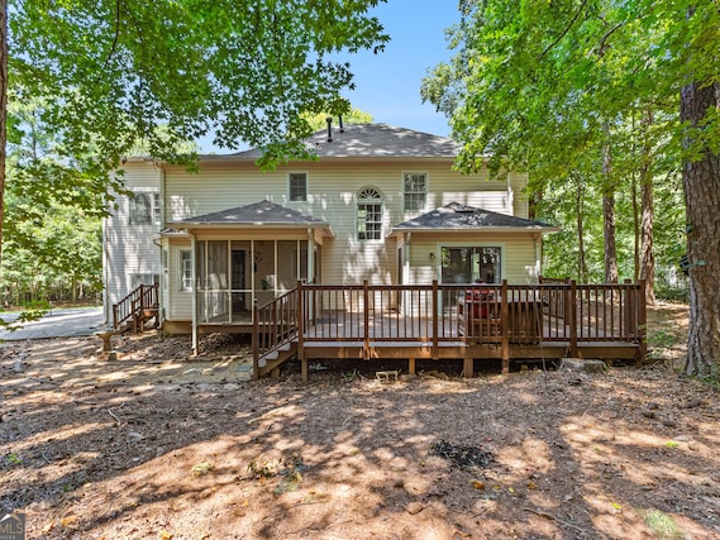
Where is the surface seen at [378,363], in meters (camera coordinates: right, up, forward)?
(0.38, -1.93, 6.93)

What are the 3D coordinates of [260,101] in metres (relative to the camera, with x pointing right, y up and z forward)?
(-1.90, 3.18, 6.31)

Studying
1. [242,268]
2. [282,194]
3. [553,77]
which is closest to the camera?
[553,77]

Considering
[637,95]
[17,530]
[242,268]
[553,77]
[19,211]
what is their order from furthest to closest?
[242,268] → [553,77] → [637,95] → [19,211] → [17,530]

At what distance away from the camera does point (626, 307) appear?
6.08m

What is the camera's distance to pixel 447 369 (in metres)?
6.61

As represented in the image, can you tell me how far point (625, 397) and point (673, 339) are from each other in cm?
391

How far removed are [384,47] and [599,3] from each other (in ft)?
12.3

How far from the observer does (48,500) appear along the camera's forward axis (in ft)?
8.80

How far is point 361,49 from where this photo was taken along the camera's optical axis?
5.40m

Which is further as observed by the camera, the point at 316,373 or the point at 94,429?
the point at 316,373

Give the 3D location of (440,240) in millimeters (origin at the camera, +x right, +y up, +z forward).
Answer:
(2240, 809, 9464)

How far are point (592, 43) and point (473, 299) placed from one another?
474 centimetres

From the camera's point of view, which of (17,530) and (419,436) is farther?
(419,436)

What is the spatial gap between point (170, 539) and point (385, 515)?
4.92ft

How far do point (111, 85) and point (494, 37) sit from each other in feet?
22.2

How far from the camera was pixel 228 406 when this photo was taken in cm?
499

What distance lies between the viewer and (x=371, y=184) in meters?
11.1

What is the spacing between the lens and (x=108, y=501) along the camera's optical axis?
2683mm

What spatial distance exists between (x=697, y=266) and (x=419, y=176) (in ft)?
24.4

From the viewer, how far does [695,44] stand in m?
4.05

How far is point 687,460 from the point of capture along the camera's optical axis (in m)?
3.13
